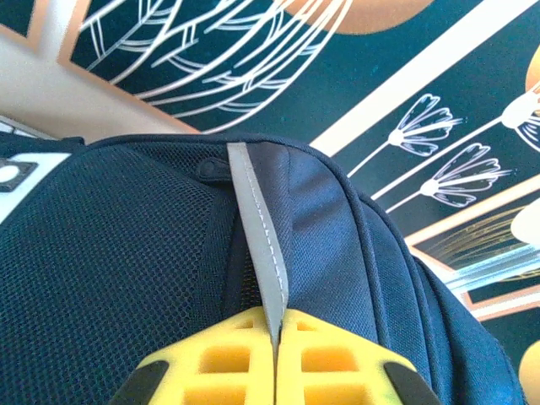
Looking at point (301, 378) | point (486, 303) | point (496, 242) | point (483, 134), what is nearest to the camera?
point (301, 378)

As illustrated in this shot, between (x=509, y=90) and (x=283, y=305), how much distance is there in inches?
19.08

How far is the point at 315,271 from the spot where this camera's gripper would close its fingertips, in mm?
27

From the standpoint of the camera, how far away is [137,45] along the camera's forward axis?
0.36m

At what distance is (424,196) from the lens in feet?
1.95

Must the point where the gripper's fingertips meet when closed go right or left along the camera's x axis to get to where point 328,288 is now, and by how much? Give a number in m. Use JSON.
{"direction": "right", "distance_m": 0.019}

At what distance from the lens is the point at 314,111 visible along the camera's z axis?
17.43 inches

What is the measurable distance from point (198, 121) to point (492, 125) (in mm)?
410

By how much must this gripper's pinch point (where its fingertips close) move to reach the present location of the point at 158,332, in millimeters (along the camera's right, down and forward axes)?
(-33, 3, 1)

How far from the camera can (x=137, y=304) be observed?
98 mm

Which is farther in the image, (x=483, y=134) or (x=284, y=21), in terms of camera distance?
(x=483, y=134)

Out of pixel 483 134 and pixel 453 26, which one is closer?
pixel 453 26

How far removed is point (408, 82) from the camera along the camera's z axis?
1.342 feet

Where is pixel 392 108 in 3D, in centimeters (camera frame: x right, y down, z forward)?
(16.5, -12.7, 44.0)

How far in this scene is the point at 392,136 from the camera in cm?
48.0

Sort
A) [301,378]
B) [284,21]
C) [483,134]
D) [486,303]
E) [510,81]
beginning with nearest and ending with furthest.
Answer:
[301,378], [284,21], [510,81], [483,134], [486,303]

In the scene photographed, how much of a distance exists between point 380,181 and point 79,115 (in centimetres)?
45.8

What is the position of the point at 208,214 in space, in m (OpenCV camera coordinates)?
(-0.020, 0.003, 0.114)

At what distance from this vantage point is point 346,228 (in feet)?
0.44

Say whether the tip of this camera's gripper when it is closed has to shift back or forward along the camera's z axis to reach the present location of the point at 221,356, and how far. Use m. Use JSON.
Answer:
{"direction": "back", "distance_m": 0.022}

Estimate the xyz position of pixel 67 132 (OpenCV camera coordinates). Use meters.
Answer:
(-0.272, -0.098, 0.449)

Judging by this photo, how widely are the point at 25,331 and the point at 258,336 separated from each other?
0.07 m

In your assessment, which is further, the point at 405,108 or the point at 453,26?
the point at 405,108

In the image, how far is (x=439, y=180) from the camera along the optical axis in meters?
0.56

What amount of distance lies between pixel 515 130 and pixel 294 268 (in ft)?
1.70

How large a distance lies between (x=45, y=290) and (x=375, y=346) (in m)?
0.10

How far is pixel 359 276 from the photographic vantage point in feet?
0.41
